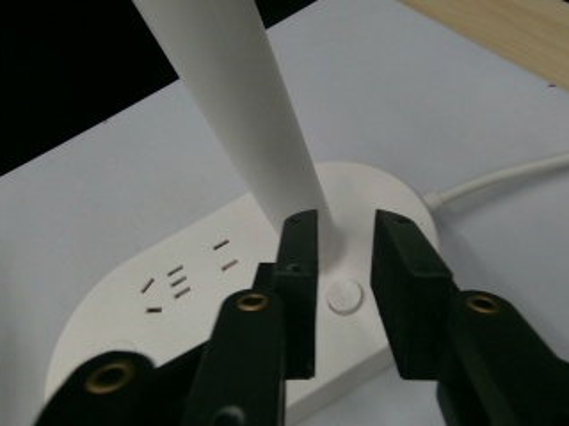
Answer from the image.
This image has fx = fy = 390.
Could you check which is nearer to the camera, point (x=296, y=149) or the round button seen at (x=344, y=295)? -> point (x=296, y=149)
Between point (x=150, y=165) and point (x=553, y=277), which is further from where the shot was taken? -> point (x=150, y=165)
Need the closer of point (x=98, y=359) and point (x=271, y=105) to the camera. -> point (x=98, y=359)
